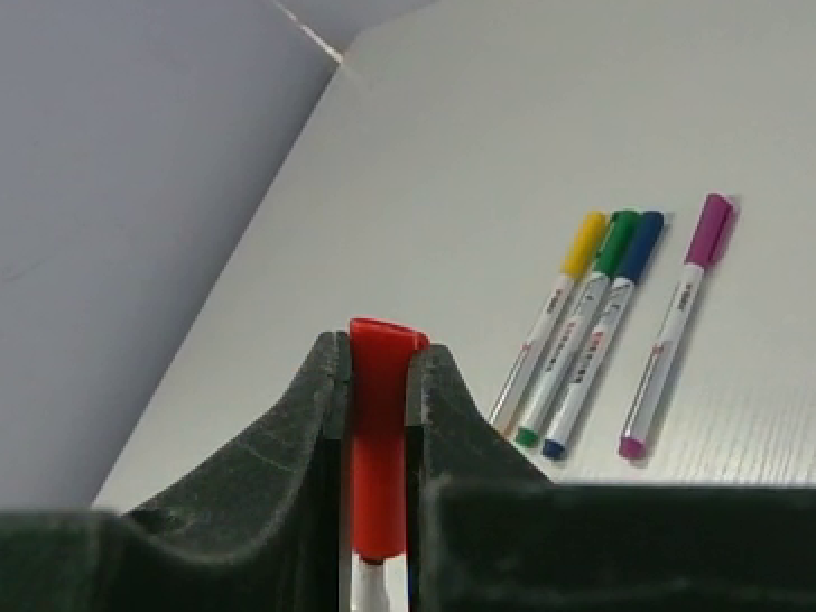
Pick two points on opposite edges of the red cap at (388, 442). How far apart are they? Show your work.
Physical size: about 4.2 cm
Endpoints: (388, 323), (388, 557)
Size in pixels = 557 - 323 = 234 px
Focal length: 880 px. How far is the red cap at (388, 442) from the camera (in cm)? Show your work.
Distance from the camera = focal length * physical size / size in pixels = 880 * 4.2 / 234 = 15.8 cm
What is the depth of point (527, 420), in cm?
44.3
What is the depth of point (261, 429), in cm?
10.3
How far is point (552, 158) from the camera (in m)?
0.571
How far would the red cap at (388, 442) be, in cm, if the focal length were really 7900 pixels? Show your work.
Distance from the camera = focal length * physical size / size in pixels = 7900 * 4.2 / 234 = 141.8 cm
